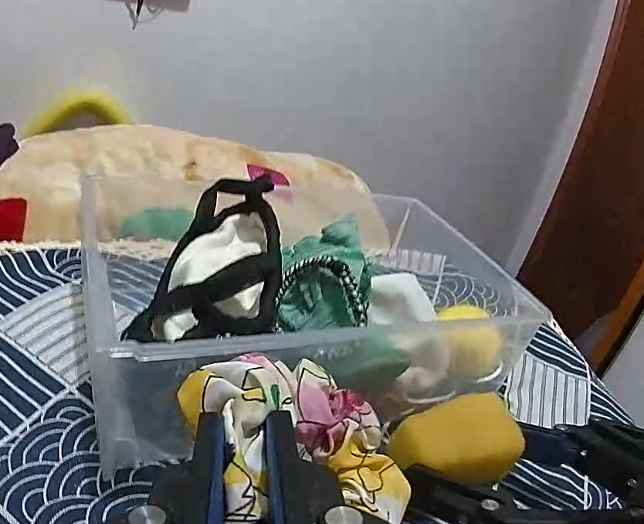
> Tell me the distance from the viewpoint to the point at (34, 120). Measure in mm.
Around 1272 mm.
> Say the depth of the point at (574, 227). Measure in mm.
Roughly 2114 mm.
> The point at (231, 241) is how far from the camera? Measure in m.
0.259 m or so.
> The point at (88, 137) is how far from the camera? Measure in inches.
28.2 in, roughly.
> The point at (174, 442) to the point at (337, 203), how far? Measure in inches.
They're about 8.5 in apart.
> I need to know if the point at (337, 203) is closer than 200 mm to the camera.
No
